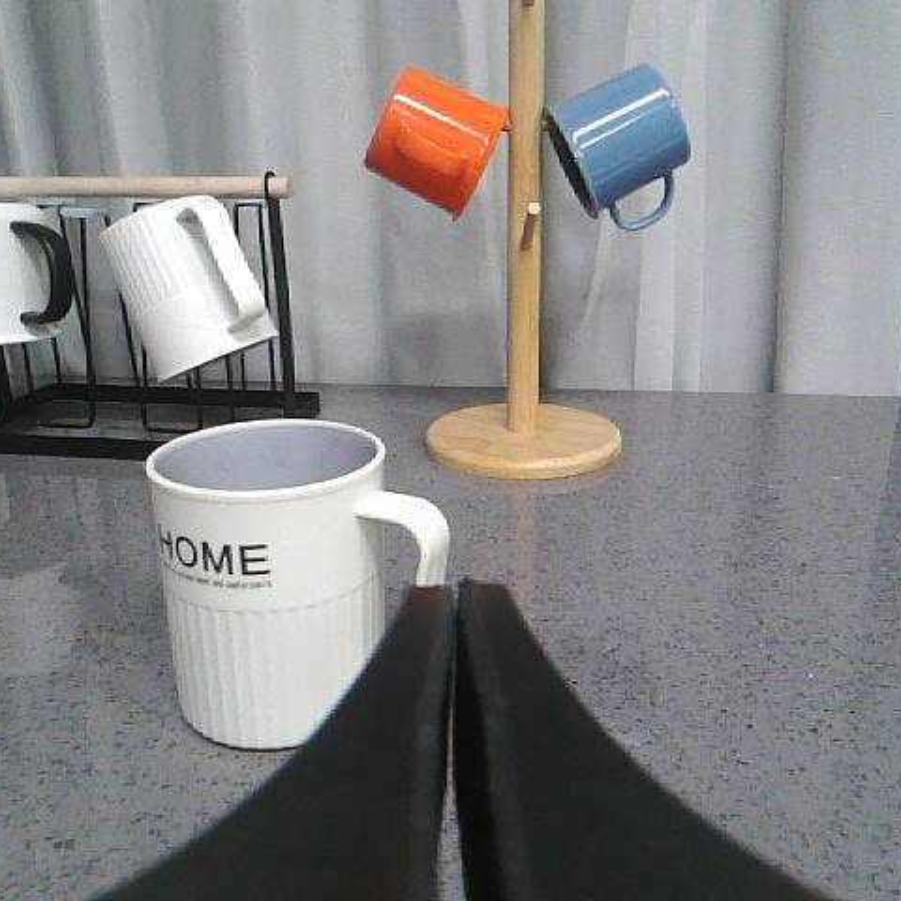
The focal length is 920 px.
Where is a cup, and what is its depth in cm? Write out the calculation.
Location: (273, 573)
Opposite edges: (165, 599), (448, 559)
Apparent size = sqrt((448 - 165)**2 + (599 - 559)**2) = 286 px
Physical size ~ 9.7 cm
Depth = focal length * physical size / apparent size = 920 * 9.7 / 286 = 31.2 cm
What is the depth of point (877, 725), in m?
0.336
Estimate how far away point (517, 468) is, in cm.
58.0
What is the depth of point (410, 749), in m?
0.076
